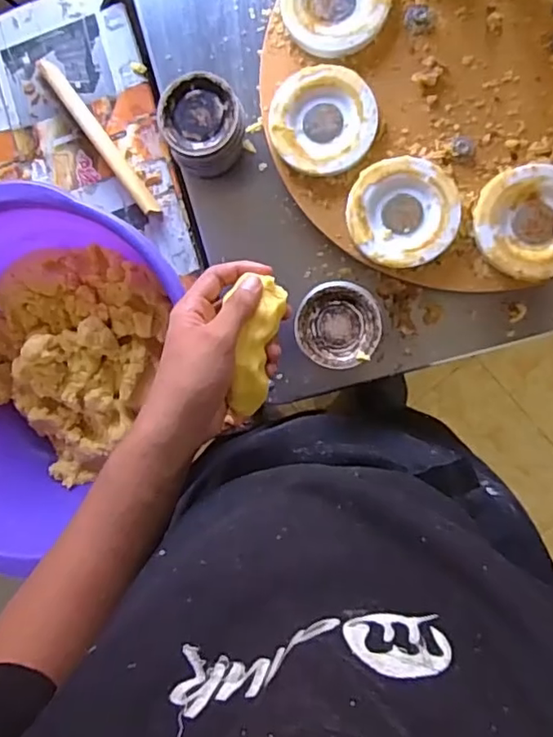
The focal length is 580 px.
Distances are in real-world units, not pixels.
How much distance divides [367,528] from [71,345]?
15.94 inches

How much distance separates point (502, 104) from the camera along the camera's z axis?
535mm

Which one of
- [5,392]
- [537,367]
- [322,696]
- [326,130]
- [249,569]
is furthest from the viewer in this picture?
[537,367]

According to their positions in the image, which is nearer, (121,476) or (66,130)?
(121,476)

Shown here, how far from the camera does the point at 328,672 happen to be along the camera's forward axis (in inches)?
8.26

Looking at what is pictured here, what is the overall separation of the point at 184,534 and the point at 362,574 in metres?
0.141

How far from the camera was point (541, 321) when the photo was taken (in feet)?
2.005

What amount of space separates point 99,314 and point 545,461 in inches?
44.88

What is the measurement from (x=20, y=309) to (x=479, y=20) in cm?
54.9

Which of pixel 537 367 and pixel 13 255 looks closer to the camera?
pixel 13 255

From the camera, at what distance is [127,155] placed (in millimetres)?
663

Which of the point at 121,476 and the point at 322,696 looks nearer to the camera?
the point at 322,696

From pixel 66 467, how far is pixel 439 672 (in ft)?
1.775

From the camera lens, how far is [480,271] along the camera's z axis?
0.549m

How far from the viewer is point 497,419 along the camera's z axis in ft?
4.538

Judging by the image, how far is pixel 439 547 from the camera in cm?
31.5

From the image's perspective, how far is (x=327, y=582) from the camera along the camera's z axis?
0.311 m

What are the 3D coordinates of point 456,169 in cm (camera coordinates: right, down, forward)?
(16.5, -18.6, 54.1)

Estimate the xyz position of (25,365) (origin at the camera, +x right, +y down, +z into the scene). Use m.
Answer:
(-0.279, -0.004, 0.624)

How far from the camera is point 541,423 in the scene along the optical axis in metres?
1.378

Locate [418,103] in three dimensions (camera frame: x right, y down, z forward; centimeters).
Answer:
(13.2, -25.0, 53.9)

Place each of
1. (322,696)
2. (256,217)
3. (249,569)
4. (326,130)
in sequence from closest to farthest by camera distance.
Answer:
1. (322,696)
2. (249,569)
3. (326,130)
4. (256,217)

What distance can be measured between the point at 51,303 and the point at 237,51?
0.338 metres
